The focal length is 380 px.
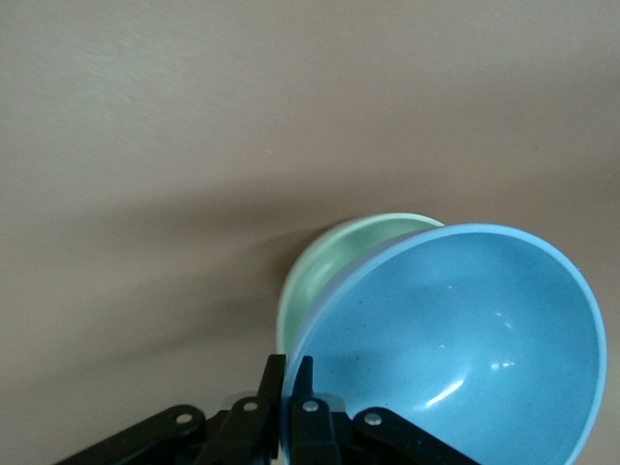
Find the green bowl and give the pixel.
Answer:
(325,276)

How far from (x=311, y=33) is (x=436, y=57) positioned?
0.087m

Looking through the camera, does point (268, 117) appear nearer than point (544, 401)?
No

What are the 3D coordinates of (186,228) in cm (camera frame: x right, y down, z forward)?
(-7.6, -0.5, 22.6)

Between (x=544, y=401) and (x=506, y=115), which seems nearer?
(x=544, y=401)

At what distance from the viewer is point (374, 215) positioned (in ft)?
0.782

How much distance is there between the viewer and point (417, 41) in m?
0.241

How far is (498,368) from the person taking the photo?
0.169 m

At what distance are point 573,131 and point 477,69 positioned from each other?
4.22 inches

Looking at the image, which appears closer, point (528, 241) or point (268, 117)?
point (528, 241)

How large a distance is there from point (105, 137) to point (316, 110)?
12.1 centimetres

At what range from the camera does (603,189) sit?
0.324m

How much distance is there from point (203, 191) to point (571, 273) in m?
0.188

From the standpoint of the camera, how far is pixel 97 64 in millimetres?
192

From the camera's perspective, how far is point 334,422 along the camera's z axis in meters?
0.115

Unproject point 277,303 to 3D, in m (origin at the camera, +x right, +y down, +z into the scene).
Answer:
(-0.024, 0.046, 0.256)

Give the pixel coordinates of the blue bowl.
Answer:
(465, 339)

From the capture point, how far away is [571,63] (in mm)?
282

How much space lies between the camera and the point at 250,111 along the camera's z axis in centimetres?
22.1
